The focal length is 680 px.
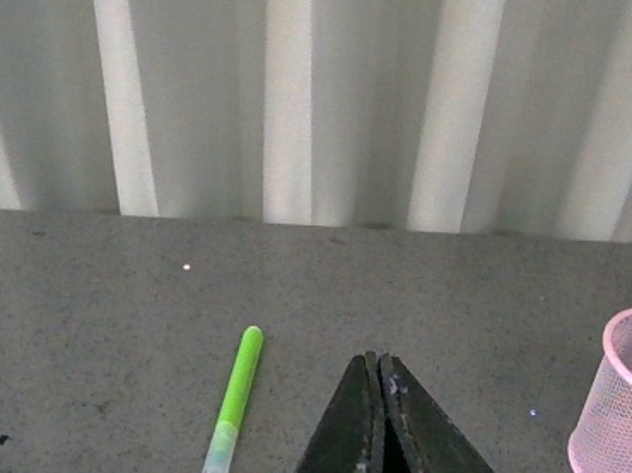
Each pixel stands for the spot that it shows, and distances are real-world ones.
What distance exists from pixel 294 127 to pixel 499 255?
0.228 meters

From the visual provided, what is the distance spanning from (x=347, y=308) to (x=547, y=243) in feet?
0.764

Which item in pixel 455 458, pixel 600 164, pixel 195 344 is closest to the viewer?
pixel 455 458

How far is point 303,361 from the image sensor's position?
50.8 cm

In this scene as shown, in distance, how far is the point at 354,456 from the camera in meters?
0.075

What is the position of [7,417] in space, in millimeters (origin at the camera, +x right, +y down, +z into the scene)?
(-205, 120, 447)

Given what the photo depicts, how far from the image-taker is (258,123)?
0.643 metres

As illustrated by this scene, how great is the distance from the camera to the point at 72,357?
1.632 ft

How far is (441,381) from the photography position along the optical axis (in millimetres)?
497

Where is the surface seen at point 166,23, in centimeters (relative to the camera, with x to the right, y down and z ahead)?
(-12.7, -18.1, 57.7)

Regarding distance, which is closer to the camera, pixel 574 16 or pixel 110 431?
pixel 110 431

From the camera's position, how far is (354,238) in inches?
25.90

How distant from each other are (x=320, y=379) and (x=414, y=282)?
15.2 cm

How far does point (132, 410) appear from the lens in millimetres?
458

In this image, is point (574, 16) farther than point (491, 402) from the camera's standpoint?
Yes

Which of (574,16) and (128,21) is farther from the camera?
(574,16)

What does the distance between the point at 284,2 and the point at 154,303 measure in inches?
10.54

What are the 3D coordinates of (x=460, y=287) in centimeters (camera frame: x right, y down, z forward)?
(12.6, 4.5, 59.8)

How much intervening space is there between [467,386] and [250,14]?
0.359 m

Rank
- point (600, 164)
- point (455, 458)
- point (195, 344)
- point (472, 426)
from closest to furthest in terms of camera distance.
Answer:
point (455, 458) → point (472, 426) → point (195, 344) → point (600, 164)

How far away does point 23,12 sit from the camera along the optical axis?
598 millimetres

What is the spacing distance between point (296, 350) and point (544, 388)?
18.3 centimetres

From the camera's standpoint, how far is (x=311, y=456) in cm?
7.5
